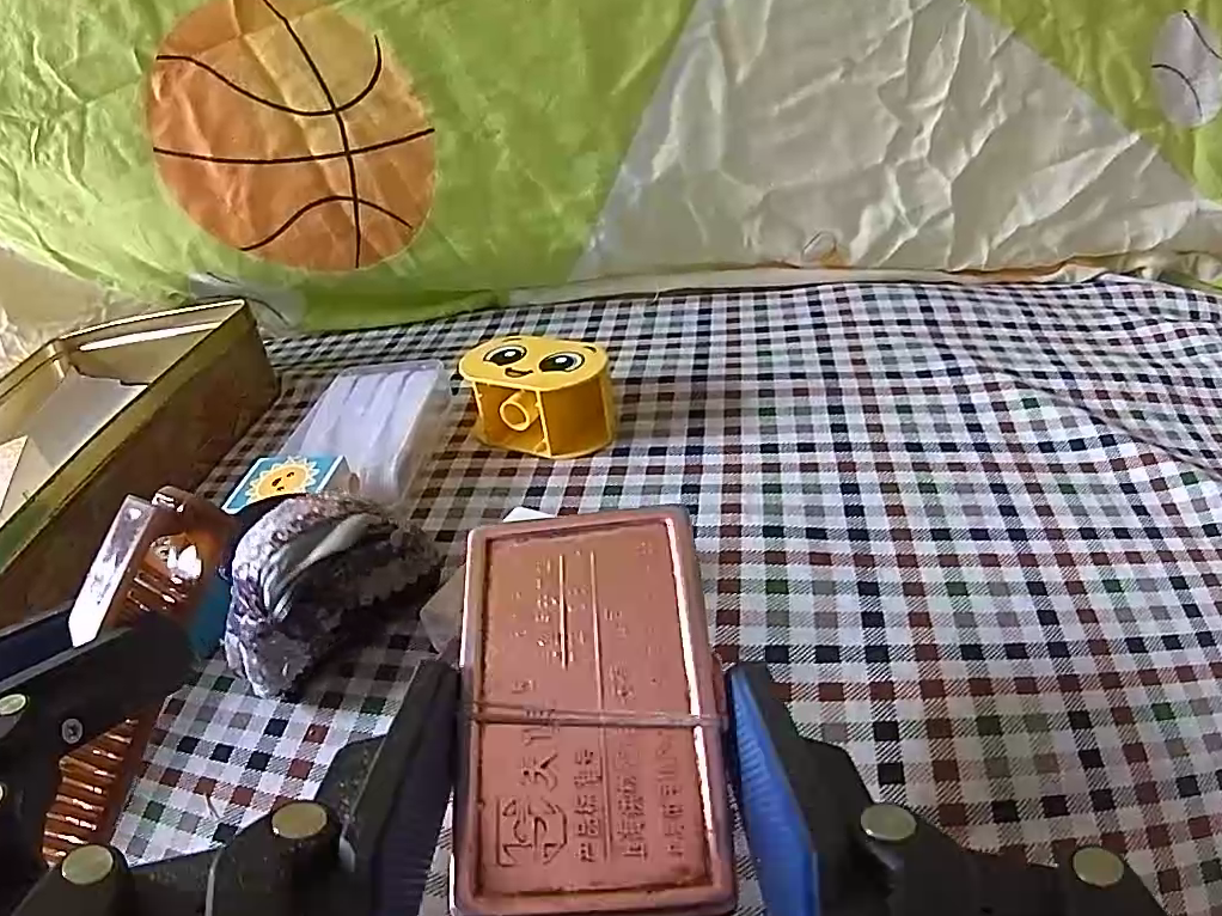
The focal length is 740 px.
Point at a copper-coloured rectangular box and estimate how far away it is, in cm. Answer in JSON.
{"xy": [581, 824], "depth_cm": 9.8}
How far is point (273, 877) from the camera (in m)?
0.065
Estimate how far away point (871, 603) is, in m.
0.195
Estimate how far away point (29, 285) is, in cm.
37.6
